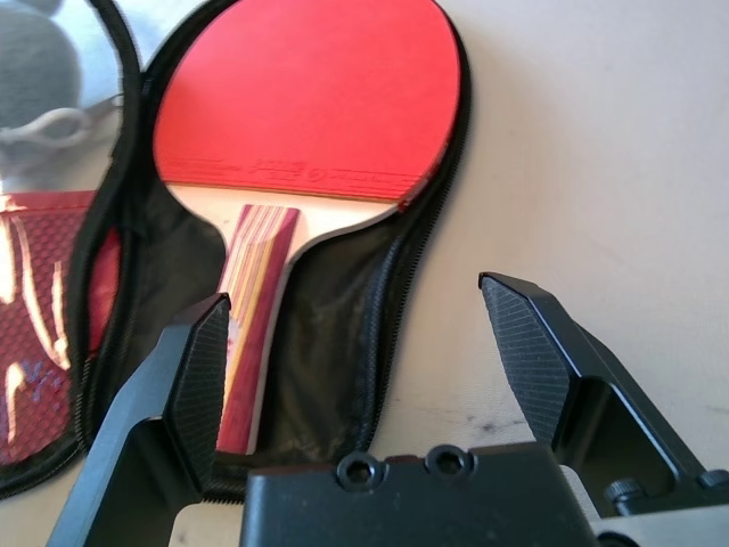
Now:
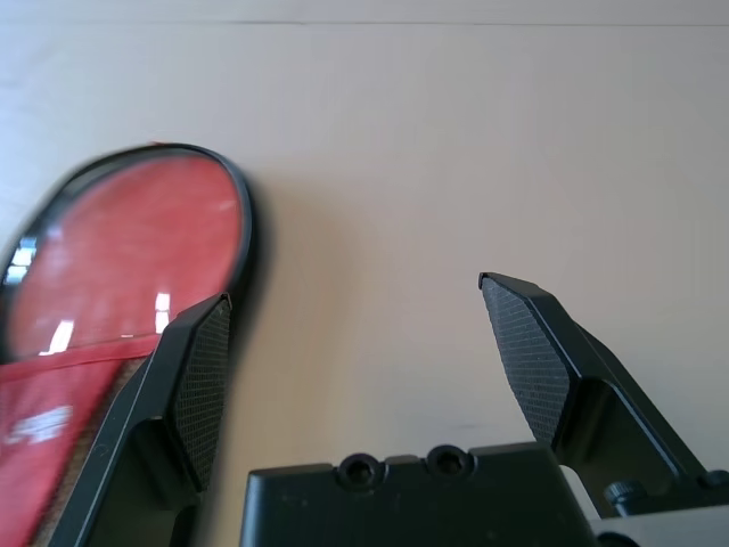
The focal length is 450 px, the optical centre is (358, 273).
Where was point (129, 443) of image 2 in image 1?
on the gripper
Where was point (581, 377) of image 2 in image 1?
on the gripper
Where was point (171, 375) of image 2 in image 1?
on the gripper
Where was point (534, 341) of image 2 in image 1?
on the gripper
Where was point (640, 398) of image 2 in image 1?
on the gripper
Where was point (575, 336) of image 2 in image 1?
on the gripper
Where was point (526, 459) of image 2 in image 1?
on the gripper
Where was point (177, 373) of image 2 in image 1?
on the gripper
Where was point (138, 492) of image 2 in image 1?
on the gripper
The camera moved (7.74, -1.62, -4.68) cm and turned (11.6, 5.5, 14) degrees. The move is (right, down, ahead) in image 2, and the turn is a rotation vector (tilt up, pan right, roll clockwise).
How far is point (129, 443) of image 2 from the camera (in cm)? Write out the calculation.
Same point in image 1: it moves with the camera, so can't triangulate
Estimated depth ≈ 7.5 cm
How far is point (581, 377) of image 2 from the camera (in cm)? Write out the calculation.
Same point in image 1: it moves with the camera, so can't triangulate
Estimated depth ≈ 8.1 cm
